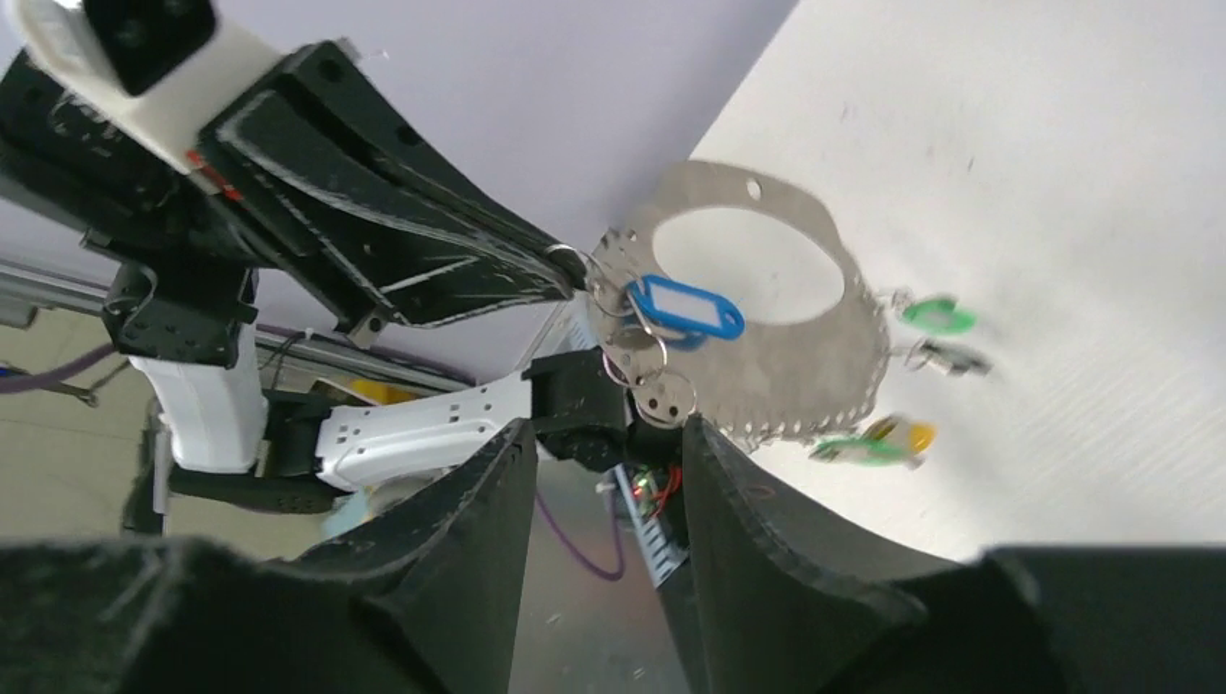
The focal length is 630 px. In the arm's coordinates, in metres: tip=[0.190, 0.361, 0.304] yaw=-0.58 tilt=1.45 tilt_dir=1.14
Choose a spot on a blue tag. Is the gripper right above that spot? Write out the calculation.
Blue tag: pixel (678, 307)
Where the gripper would land: (1087, 559)
Gap right in the picture ≈ -0.035 m
Gap up in the picture ≈ 0.075 m
Picture right, in the arm's axes = (cos(yaw), sin(yaw)) = (cos(-0.58), sin(-0.58)) = (0.836, -0.548)
Picture up, in the arm's axes = (-sin(yaw), cos(yaw)) = (0.548, 0.836)
Move = gap right × picture right + gap up × picture up = -0.035 × (0.836, -0.548) + 0.075 × (0.548, 0.836) = (0.012, 0.082) m
New position = tip + move = (0.190, 0.361) + (0.012, 0.082) = (0.202, 0.443) m
Distance to move = √(0.012² + 0.082²) = 0.083 m
Lined up (within 0.02 m)? 0.083 ≥ 0.02, so no
